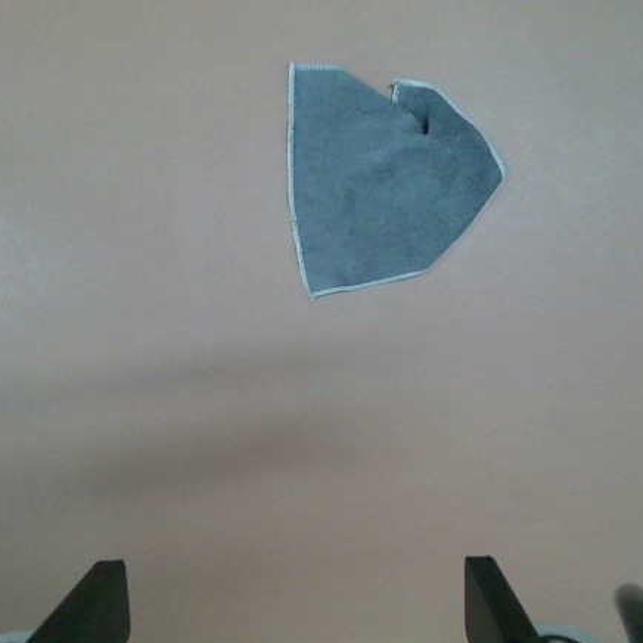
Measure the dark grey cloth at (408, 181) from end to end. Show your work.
Physical span ≈ 22.3 cm
Opposite edges: (289, 181), (500, 181)
Apparent span = 500 - 289 = 211 px
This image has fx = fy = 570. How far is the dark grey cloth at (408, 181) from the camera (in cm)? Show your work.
Distance from the camera = focal length × physical span / apparent span = 570 × 22.3 / 211 = 60.2 cm
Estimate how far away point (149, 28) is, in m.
0.58
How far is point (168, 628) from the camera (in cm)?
68.4
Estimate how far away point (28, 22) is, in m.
0.58
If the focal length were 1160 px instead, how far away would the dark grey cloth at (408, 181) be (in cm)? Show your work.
Distance from the camera = focal length × physical span / apparent span = 1160 × 22.3 / 211 = 122.6 cm
